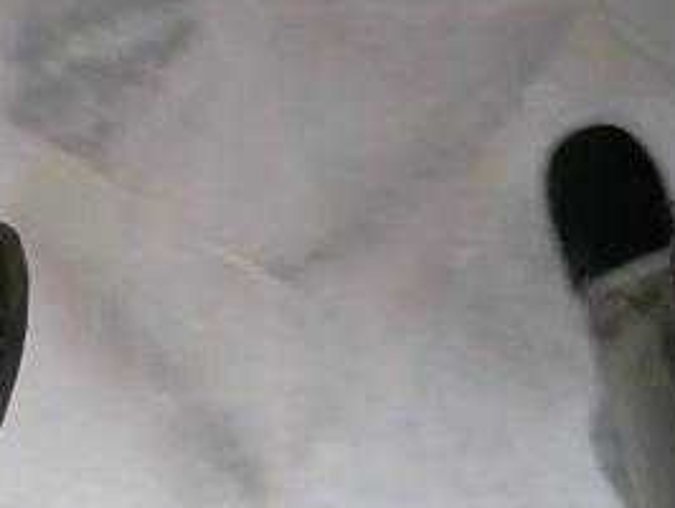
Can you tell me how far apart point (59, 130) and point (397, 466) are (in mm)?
314

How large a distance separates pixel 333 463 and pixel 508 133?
24.1cm

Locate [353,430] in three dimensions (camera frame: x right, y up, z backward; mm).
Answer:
(10, -113, -678)

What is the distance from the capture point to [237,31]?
2.167 feet

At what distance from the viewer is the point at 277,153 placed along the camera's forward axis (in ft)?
2.18

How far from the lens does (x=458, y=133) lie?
0.65 meters

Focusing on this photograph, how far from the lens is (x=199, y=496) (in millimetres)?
693

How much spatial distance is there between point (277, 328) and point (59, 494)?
0.629ft

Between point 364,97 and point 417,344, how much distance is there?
0.528 feet

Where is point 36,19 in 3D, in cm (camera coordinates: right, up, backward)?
(-20.4, 15.9, -67.6)

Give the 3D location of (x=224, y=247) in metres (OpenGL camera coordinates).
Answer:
(-0.075, 0.005, -0.674)

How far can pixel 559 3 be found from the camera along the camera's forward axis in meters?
0.64

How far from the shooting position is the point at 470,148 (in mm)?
652

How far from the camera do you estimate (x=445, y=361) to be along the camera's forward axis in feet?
2.19

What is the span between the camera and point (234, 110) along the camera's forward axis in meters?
0.67

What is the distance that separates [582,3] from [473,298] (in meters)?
0.20

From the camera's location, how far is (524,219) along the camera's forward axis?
0.65 meters

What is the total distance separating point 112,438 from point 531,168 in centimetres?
32.8
